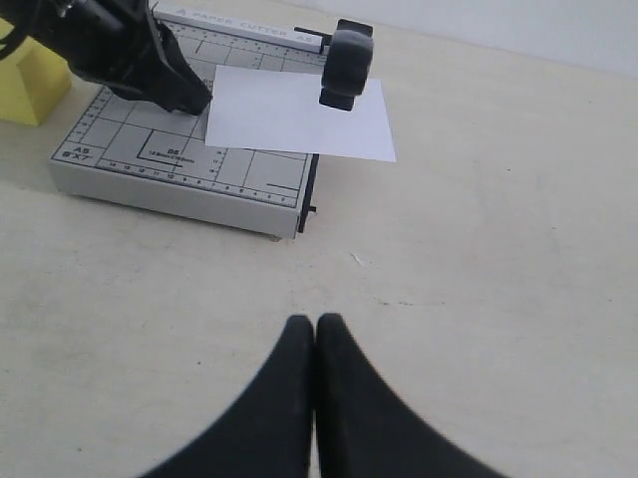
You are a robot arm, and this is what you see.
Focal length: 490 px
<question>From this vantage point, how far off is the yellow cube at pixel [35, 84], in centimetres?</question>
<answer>39.8</answer>
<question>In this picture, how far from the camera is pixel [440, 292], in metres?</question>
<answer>0.361</answer>
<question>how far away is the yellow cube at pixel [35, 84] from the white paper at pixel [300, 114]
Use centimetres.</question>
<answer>21.4</answer>
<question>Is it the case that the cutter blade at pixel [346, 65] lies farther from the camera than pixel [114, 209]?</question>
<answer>No.</answer>
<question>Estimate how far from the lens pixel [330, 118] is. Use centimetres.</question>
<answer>41.4</answer>
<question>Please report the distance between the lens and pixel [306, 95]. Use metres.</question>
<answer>0.429</answer>
